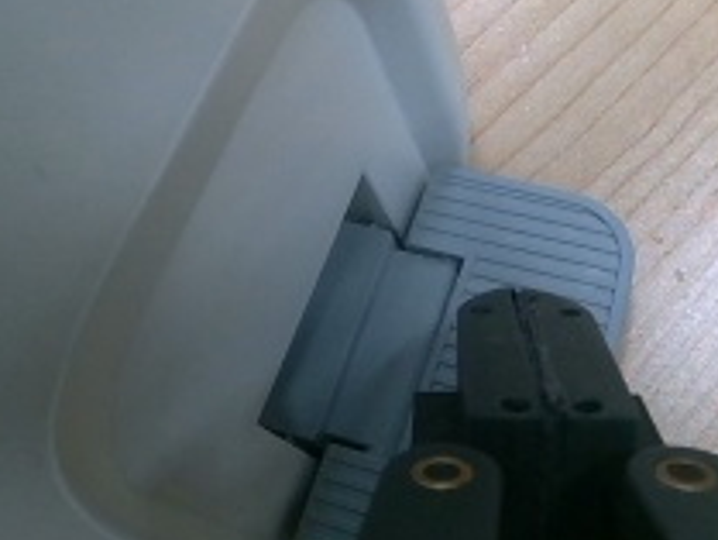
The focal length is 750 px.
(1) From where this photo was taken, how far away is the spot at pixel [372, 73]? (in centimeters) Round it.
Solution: Approx. 10 cm.
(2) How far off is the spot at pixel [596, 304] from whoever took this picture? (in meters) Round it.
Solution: Approx. 0.11 m.
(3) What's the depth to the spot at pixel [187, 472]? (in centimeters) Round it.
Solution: Approx. 8 cm.
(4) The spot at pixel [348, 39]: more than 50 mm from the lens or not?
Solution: Yes.
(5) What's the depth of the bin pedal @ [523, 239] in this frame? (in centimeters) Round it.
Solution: Approx. 11 cm.
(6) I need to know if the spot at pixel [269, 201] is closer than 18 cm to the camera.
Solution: Yes.
